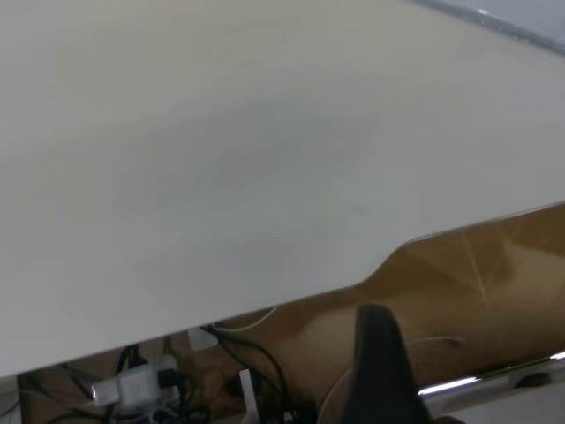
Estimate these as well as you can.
Prompt: Locate a wooden floor with one point. It may not be in the frame, in which case answer 'not visible'.
Response: (477, 283)

